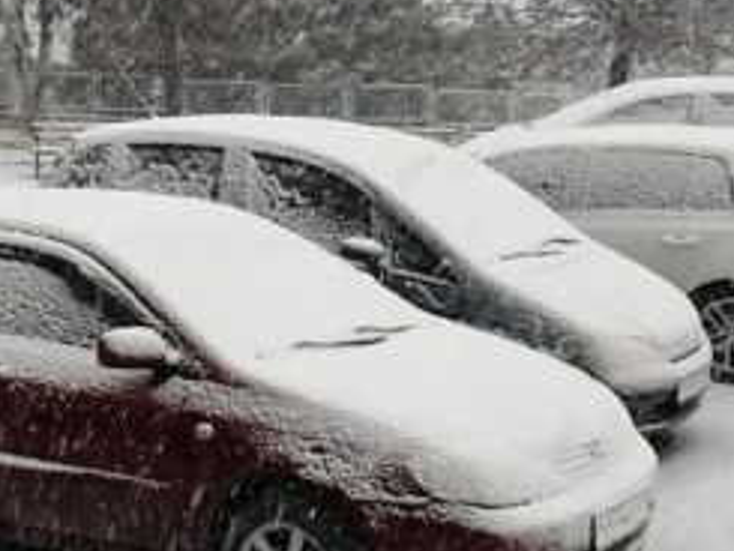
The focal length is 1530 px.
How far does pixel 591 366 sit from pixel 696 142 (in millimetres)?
3047

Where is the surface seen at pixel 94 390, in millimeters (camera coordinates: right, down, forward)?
(-964, 408, 5352)

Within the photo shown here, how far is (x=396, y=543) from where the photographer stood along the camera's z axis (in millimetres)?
4918

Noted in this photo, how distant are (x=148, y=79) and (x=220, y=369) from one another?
79.1 feet

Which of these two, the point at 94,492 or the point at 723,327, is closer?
the point at 94,492

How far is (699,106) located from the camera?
51.2 feet

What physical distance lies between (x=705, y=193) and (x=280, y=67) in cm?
2401

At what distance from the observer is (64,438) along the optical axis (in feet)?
17.7

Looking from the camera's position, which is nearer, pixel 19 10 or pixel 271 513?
pixel 271 513

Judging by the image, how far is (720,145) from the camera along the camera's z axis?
9.69 m

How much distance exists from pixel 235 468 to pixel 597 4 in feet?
86.9

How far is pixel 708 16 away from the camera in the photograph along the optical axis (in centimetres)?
3014

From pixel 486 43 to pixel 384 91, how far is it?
7.80 ft

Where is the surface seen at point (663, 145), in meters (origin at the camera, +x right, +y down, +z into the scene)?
(1.86, -0.82, 9.79)

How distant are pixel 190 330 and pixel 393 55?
32733 mm

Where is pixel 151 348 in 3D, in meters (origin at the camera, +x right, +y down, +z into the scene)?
(-0.73, 0.25, 5.15)

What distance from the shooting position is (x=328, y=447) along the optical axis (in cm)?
501

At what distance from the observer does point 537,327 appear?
7341 millimetres

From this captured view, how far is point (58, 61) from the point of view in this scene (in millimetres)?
30536

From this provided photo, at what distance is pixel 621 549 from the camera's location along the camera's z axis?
5.45 meters

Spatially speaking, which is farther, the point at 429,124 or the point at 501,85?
the point at 501,85

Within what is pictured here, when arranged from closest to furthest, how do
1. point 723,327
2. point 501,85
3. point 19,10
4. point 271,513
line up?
1. point 271,513
2. point 723,327
3. point 19,10
4. point 501,85

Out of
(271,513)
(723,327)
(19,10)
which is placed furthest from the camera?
(19,10)
